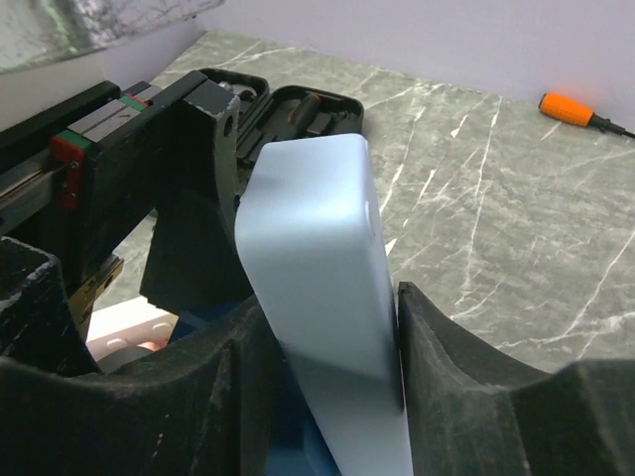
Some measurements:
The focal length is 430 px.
[request] Guess how far the spot at pixel [487, 206] is from the lens.
[reply] The depth is 48.1 centimeters.
[request] Depth reading at the spot at pixel [141, 131]?
[reply] I'd say 12.2 centimeters.
[request] Checking: how far is the spot at pixel [429, 270] from my camera right now?
[reply] 45.3 centimeters.
[request] I want to know how far the spot at pixel [305, 294] is from the camera.
[reply] Looks like 10.0 centimeters.
[request] What is the direct line distance between the spot at pixel [574, 188] and the spot at pixel [305, 294]?
[reply] About 48.4 centimeters apart.
[request] If I'm looking through this camera, how far away is the spot at pixel [574, 188]?
[reply] About 47.2 centimeters.
